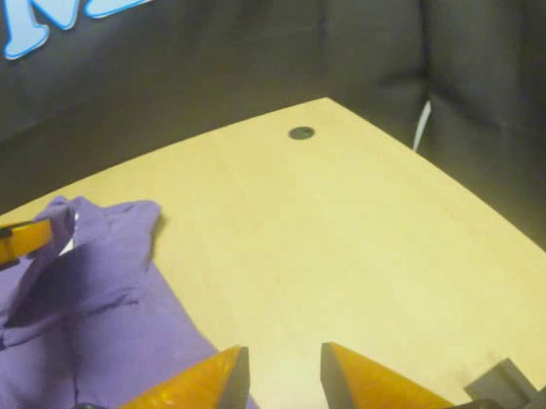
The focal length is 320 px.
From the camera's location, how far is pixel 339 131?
636 mm

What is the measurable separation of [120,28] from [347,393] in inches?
27.47

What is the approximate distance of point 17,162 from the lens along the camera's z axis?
0.57m

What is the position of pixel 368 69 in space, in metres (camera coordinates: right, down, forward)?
(0.231, -0.375, 0.685)

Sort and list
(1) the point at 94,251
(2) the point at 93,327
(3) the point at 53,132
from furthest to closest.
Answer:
(3) the point at 53,132 > (1) the point at 94,251 > (2) the point at 93,327

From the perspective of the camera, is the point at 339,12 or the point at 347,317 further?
the point at 339,12

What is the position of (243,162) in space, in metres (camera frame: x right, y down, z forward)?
(-0.056, -0.090, 0.596)

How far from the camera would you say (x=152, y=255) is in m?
0.44

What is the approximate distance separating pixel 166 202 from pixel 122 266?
0.596 feet

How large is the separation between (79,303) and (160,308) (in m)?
0.12

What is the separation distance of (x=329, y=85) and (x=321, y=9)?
22.8 cm

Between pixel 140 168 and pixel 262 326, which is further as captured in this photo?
pixel 140 168

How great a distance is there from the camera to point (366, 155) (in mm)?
548

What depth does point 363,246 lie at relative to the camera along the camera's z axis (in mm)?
387

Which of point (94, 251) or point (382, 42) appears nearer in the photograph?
point (94, 251)

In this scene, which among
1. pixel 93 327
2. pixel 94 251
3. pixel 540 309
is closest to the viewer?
pixel 540 309

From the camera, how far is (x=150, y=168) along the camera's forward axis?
643 mm

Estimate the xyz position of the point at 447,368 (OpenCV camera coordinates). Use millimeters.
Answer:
(169, 182, 237)

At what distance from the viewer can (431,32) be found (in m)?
0.55

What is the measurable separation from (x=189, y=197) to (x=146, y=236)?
126 millimetres

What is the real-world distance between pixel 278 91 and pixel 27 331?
75.5 cm

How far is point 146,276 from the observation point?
0.38 meters

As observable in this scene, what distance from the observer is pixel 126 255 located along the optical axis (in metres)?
0.40
